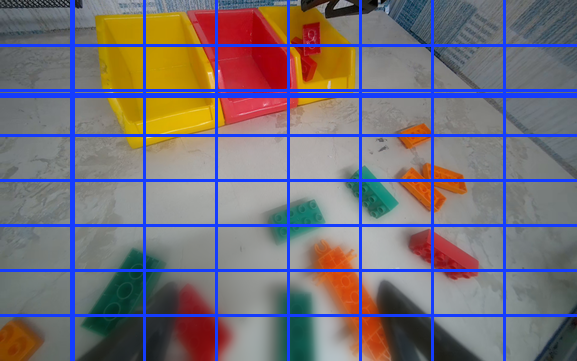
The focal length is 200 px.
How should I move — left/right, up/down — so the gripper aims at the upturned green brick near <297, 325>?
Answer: 20 mm right; 119 mm down.
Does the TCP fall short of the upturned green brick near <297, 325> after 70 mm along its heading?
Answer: Nope.
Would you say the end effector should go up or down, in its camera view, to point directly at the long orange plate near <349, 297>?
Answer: Down.
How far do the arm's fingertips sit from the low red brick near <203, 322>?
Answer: 135 mm.
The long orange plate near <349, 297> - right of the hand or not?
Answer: Yep.
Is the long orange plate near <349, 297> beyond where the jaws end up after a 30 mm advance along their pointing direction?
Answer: Yep.
